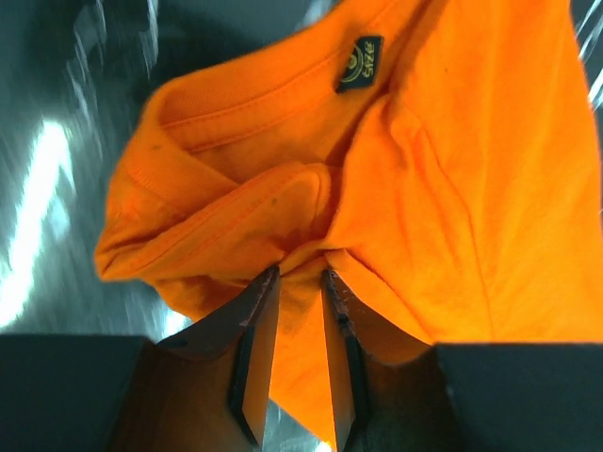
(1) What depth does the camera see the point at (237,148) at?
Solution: 12.6 centimeters
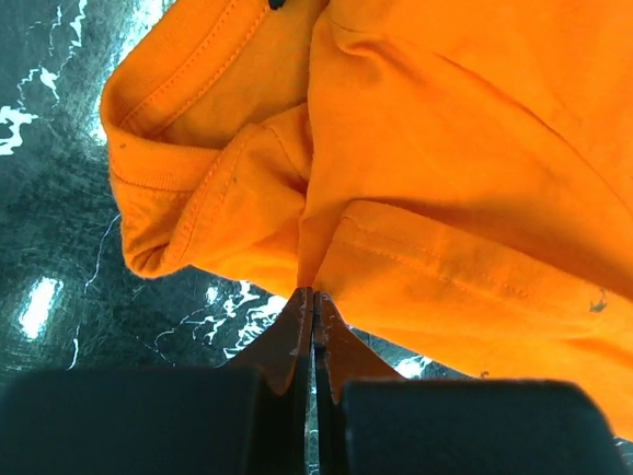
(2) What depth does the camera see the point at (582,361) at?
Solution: 19.5 centimeters
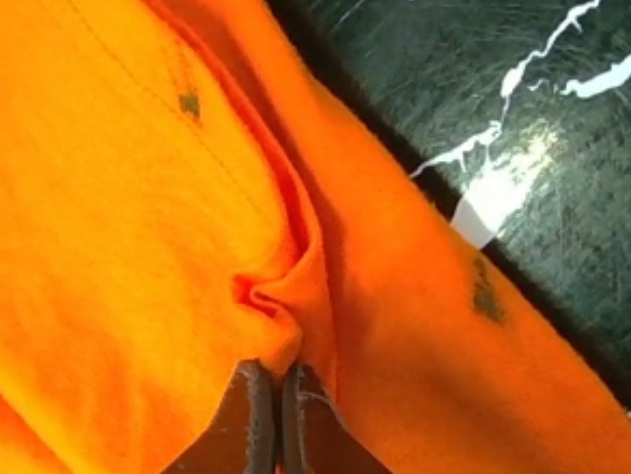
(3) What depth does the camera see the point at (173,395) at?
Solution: 17.5 centimeters
